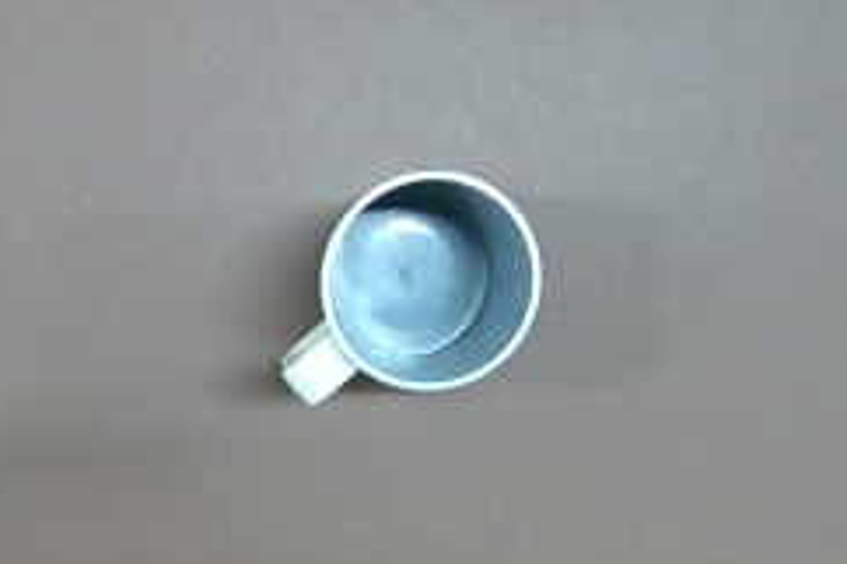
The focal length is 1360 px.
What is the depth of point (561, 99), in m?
0.587
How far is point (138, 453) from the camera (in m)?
0.613
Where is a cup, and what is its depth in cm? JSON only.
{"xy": [435, 260], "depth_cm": 59.3}
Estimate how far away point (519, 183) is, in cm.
59.3
